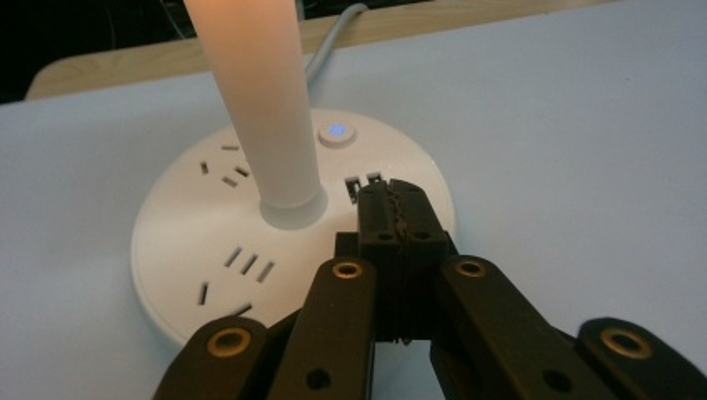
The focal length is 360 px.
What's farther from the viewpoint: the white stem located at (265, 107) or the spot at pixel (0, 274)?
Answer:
spot at pixel (0, 274)
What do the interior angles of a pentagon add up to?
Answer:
540 degrees
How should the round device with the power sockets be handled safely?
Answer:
Keep it dry and avoid poking the slots.
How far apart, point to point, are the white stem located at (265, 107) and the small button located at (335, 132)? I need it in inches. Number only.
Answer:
2.6
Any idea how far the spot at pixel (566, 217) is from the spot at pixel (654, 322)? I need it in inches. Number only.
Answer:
2.0
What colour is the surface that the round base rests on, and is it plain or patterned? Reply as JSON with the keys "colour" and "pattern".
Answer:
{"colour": "pale blue-grey", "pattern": "plain"}
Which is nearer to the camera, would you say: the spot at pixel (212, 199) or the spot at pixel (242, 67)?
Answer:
spot at pixel (242, 67)
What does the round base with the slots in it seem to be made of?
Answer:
It seems to be made of smooth plastic.
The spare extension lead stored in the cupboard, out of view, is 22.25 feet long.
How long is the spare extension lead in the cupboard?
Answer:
The spare extension lead is 22.25 feet long.
